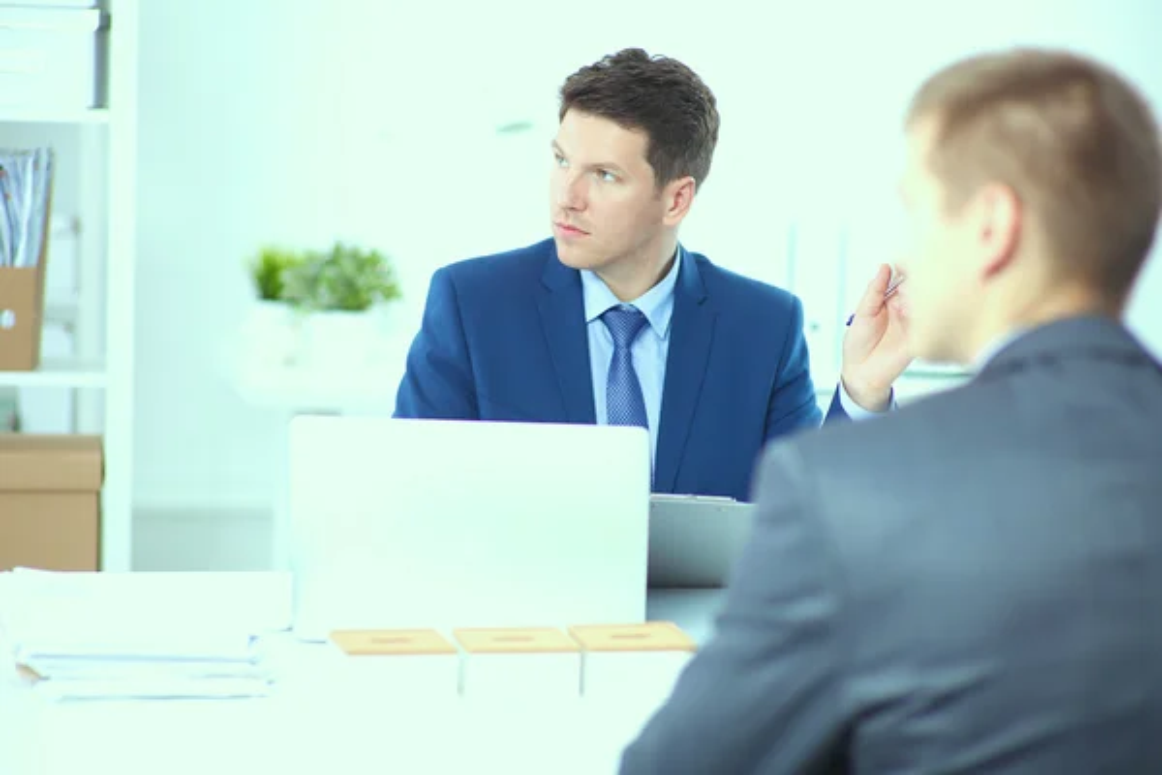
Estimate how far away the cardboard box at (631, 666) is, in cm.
377.1
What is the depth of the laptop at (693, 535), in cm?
406.9
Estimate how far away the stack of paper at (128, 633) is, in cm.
369.8
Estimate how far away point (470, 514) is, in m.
3.853
